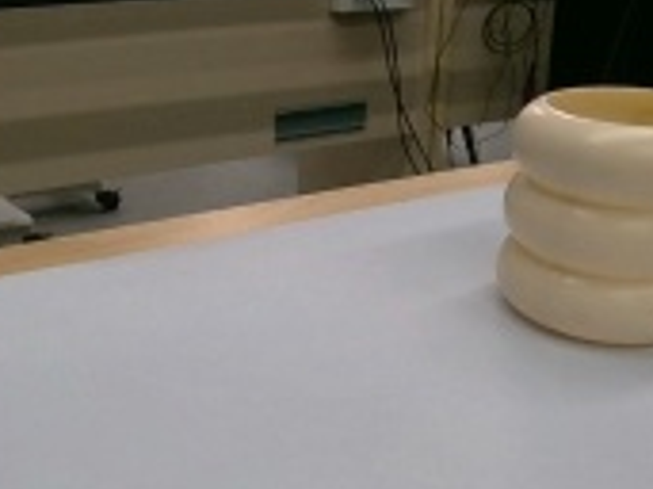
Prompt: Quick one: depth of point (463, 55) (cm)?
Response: 184.2

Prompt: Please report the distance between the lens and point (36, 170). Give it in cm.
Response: 149.4

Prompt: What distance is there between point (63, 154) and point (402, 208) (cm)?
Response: 110.0

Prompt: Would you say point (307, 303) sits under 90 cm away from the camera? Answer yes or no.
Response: yes

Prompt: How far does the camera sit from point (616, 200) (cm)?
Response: 35.4

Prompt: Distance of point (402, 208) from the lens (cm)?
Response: 55.3

